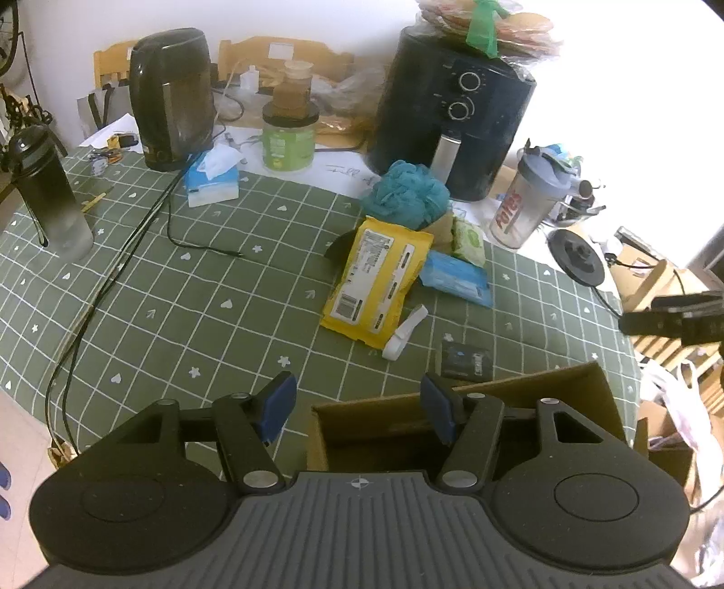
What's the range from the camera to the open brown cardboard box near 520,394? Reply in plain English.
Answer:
Relative to the camera, the open brown cardboard box near 520,394 sits at a depth of 239 millimetres.
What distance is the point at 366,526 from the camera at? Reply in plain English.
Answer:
The image puts the point at 366,526 at a depth of 47 millimetres.
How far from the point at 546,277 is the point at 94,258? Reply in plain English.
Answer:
The segment joining the point at 94,258 and the point at 546,277 has a length of 739 millimetres.
